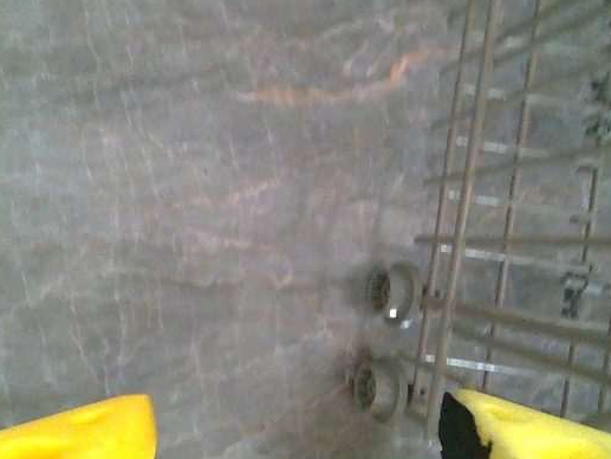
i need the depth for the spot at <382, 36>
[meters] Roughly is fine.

Maybe 0.28 m.

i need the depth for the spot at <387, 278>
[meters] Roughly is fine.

Maybe 0.25 m.

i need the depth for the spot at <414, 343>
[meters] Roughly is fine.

Maybe 0.28 m.

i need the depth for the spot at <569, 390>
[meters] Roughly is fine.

Maybe 0.31 m.

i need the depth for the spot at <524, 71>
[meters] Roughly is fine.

Maybe 0.31 m.

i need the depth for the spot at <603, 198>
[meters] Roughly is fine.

Maybe 0.33 m.

